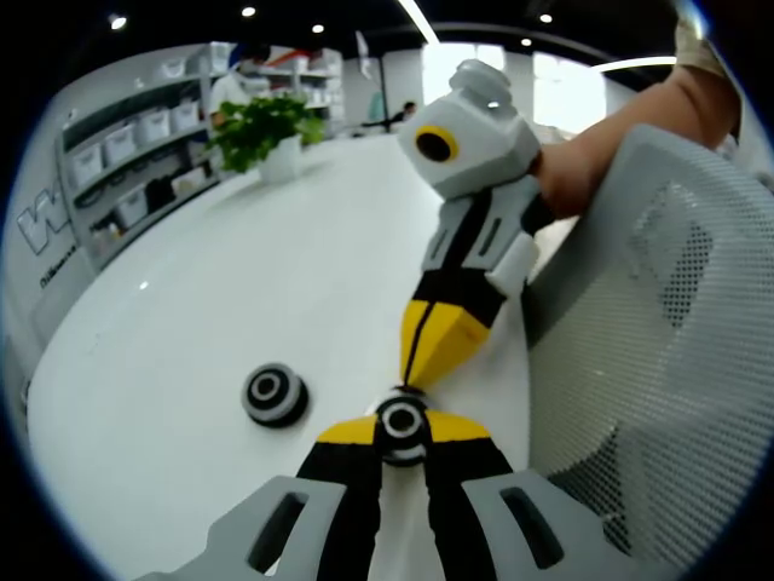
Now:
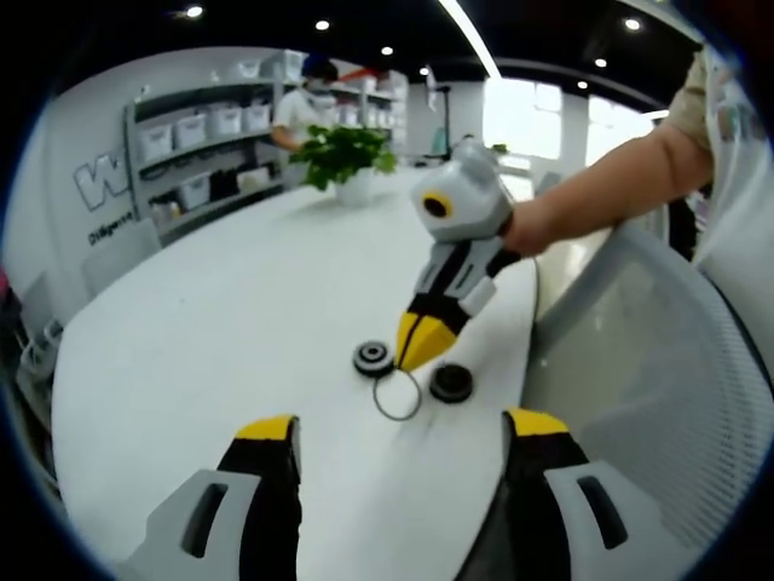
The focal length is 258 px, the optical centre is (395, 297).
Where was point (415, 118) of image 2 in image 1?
[351, 91]
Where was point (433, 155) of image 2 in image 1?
[372, 123]
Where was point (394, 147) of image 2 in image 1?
[332, 124]
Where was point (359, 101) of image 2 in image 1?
[292, 82]
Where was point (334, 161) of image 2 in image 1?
[251, 137]
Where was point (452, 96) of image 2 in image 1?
[388, 65]
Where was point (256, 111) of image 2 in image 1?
[185, 110]
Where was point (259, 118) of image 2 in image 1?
[188, 116]
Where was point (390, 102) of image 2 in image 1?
[324, 79]
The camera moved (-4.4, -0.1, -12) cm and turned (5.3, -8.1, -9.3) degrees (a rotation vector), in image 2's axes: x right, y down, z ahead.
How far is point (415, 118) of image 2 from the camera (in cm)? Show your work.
Same point in image 1: (351, 91)
Lens distortion: too large to triangulate
Depth ~ 393.0 cm
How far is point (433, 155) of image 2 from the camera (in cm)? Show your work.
Same point in image 1: (372, 123)
Lens distortion: too large to triangulate
Depth ~ 183.2 cm
